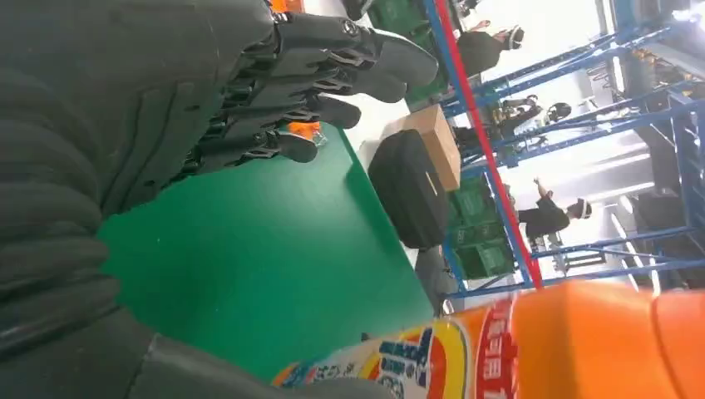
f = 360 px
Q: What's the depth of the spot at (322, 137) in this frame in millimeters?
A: 562
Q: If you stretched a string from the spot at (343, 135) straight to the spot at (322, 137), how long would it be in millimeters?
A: 65
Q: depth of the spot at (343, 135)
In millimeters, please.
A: 618
